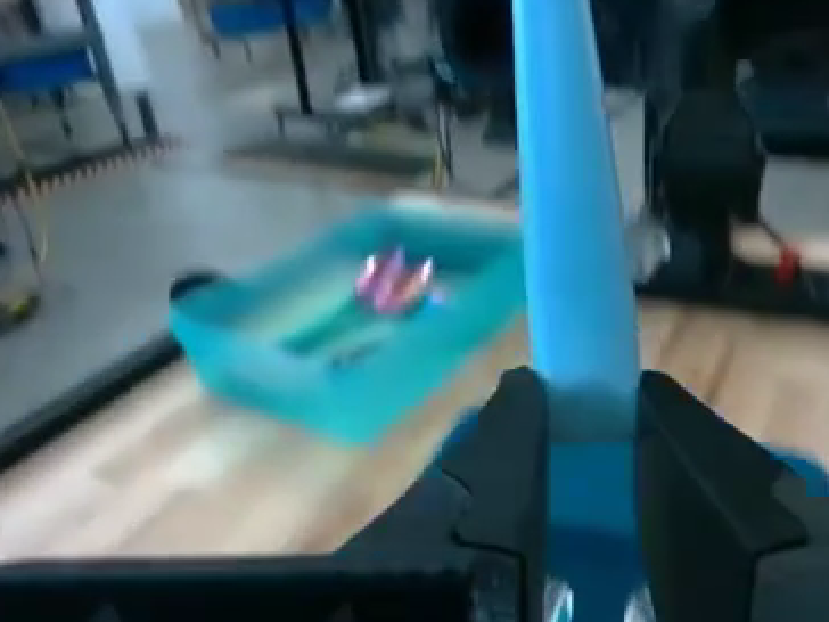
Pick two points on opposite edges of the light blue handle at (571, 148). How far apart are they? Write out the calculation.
True size ≈ 1.2 cm
Edge pixels: (521, 152), (610, 145)
Size in the image = √((610 − 521)² + (152 − 145)²) = 89 px
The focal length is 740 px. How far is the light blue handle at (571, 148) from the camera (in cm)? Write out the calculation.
Distance = focal length × true size ÷ size in the image = 740 × 1.2 ÷ 89 = 10.0 cm
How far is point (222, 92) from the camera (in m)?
5.385
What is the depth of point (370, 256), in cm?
71.3
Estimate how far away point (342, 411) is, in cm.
46.8
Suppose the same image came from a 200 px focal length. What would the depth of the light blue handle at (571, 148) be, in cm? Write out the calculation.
Distance = focal length × true size ÷ size in the image = 200 × 1.2 ÷ 89 = 2.7 cm
